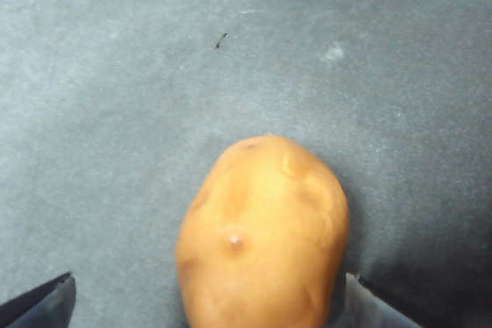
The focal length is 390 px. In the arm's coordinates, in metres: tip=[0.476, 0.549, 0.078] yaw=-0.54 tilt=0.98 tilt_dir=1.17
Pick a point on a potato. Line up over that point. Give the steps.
Potato: pixel (263, 242)
Spot straight below the gripper: (218, 282)
Offset right in the picture ≈ 0.017 m
Offset up in the picture ≈ 0.008 m
Picture right, in the arm's axes = (cos(yaw), sin(yaw)) = (cos(-0.54), sin(-0.54)) = (0.858, -0.514)
Picture up, in the arm's axes = (-sin(yaw), cos(yaw)) = (0.514, 0.858)
Move = offset right × picture right + offset up × picture up = 0.017 × (0.858, -0.514) + 0.008 × (0.514, 0.858) = (0.019, -0.002) m
Target = tip + move = (0.476, 0.549) + (0.019, -0.002) = (0.495, 0.547) m
Distance to move = √(0.019² + (-0.002)²) = 0.019 m
Lined up to begin with (within 0.02 m)? 0.019 < 0.02, so yes
